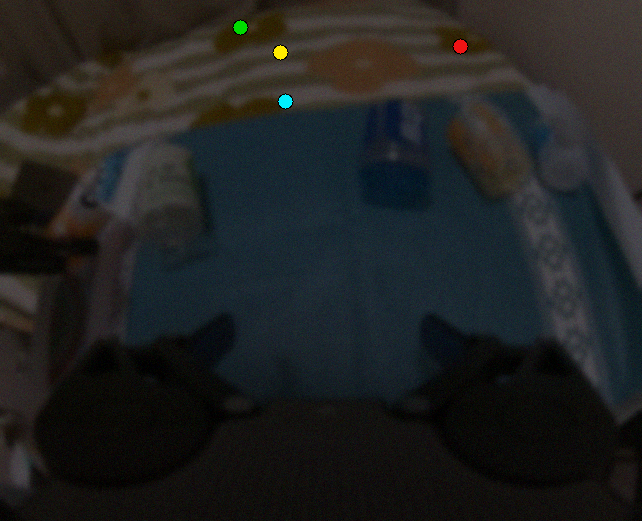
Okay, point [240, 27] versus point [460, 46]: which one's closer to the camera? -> Point [460, 46] sits closer.
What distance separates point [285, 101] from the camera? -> Around 63.6cm.
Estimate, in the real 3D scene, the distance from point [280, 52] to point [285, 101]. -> It's about 24.6cm.
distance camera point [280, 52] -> Roughly 73.0cm from the viewpoint.
